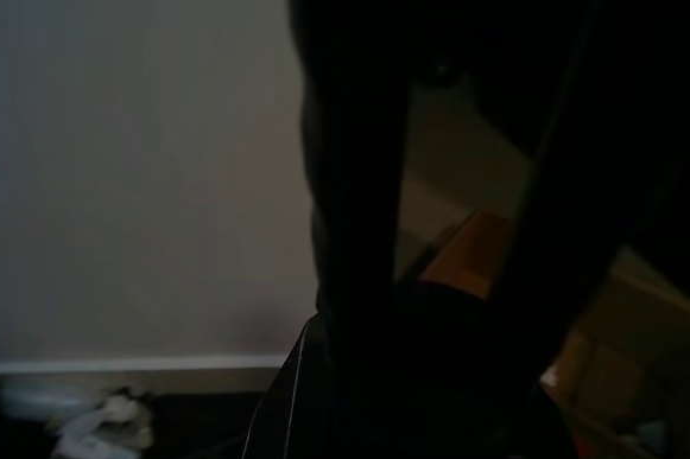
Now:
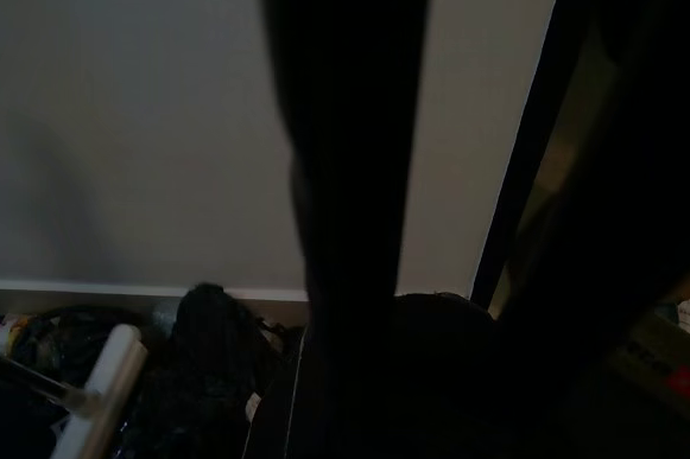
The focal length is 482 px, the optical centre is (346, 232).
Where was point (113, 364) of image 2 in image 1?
out of view
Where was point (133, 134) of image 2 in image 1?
out of view
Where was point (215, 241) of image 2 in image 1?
[67, 312]
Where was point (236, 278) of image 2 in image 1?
[96, 348]
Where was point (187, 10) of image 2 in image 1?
[2, 91]
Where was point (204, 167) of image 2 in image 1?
[44, 240]
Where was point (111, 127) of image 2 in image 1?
out of view
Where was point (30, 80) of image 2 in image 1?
out of view
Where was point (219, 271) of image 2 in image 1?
[76, 342]
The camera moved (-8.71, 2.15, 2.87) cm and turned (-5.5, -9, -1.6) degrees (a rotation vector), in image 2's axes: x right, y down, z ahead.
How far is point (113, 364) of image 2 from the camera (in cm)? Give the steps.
Same point in image 1: out of view, so can't triangulate
Depth ≈ 65.5 cm
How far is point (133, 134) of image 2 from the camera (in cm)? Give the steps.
Same point in image 1: out of view, so can't triangulate
Depth ≈ 52.0 cm
